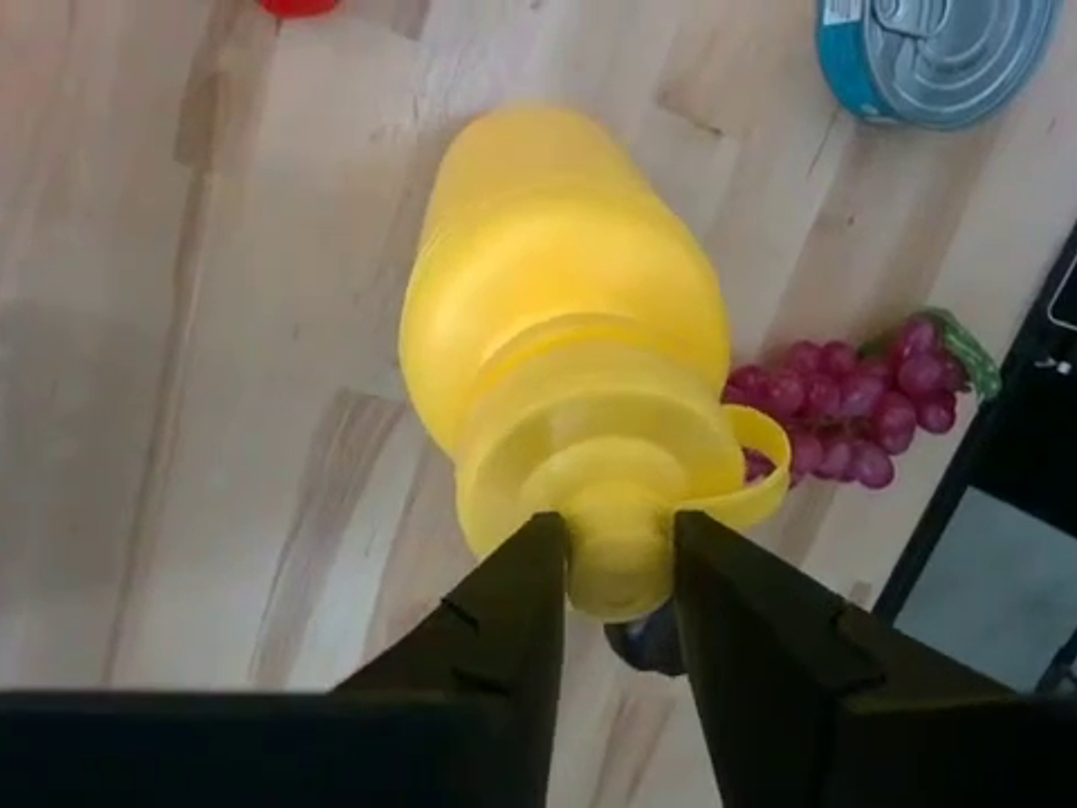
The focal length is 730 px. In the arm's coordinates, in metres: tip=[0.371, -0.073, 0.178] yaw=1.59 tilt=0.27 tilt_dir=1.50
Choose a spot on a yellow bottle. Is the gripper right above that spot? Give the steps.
Yellow bottle: at (562, 322)
Spot straight below the gripper: (623, 537)
Gap right in the image ≈ -0.002 m
Gap up in the image ≈ 0.026 m
Image right, in the arm's axes = (cos(yaw), sin(yaw)) = (cos(1.59), sin(1.59)) = (-0.019, 1.000)
Image up, in the arm's axes = (-sin(yaw), cos(yaw)) = (-1.000, -0.019)
Move = gap right × image right + gap up × image up = -0.002 × (-0.019, 1.000) + 0.026 × (-1.000, -0.019) = (-0.026, -0.002) m
New position = tip + move = (0.371, -0.073) + (-0.026, -0.002) = (0.345, -0.075) m
Distance to move = √((-0.026)² + (-0.002)²) = 0.026 m
Lined up (within 0.02 m)? 0.026 ≥ 0.02, so no
